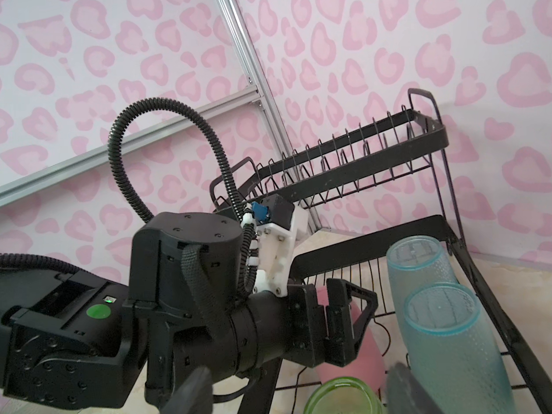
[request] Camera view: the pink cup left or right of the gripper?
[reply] right
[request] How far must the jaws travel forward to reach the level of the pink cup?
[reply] 149 mm
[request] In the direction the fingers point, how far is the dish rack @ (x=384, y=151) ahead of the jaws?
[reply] 218 mm
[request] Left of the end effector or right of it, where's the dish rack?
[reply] right
